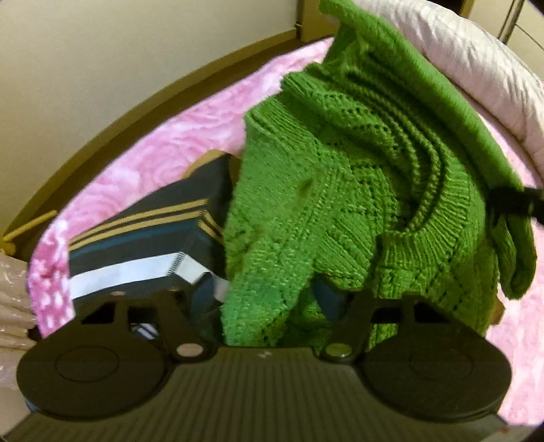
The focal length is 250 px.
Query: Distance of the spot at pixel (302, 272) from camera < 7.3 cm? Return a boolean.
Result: False
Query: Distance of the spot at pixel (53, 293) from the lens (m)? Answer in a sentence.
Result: From the viewpoint of this photo, the spot at pixel (53, 293) is 0.198 m away.
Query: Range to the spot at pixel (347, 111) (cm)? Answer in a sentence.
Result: From the viewpoint of this photo, the spot at pixel (347, 111) is 15.8 cm away.
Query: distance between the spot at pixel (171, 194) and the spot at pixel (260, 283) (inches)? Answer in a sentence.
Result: From the spot at pixel (171, 194) to the spot at pixel (260, 283) it is 4.6 in.
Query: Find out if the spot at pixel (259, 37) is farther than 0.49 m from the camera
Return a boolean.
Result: True
